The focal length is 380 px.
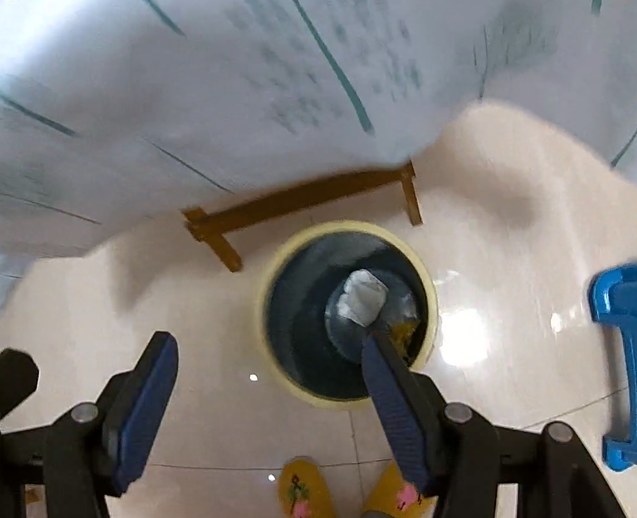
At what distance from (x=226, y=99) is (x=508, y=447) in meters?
0.18

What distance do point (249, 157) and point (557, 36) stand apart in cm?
20.5

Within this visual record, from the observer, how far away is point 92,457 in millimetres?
60

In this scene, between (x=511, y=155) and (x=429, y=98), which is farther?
(x=511, y=155)

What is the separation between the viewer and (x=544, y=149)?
2.061 feet

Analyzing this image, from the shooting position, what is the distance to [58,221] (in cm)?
24.7

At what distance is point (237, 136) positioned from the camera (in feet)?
0.66

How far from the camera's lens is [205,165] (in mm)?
223

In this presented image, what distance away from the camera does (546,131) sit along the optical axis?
0.63 meters

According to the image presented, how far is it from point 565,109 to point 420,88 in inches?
4.57

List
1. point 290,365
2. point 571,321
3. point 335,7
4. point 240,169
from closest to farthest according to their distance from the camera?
point 335,7, point 240,169, point 290,365, point 571,321

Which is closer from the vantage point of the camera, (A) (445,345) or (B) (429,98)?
(B) (429,98)

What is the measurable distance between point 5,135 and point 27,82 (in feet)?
0.15

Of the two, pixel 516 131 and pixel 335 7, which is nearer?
pixel 335 7

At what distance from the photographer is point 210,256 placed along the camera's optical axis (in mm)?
807

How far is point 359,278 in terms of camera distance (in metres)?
0.66

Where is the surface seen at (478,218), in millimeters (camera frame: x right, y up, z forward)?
(299, 71, 652)

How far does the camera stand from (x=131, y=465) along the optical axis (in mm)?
67

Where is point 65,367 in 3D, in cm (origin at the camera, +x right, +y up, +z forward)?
(-73.7, -33.6, 90.1)

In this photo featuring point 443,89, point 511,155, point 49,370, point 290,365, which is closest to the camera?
point 443,89

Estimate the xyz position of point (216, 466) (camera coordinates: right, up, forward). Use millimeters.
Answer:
(-209, -461, 718)

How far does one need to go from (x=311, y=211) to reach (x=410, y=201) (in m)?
0.21

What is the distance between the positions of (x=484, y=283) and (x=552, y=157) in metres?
0.29
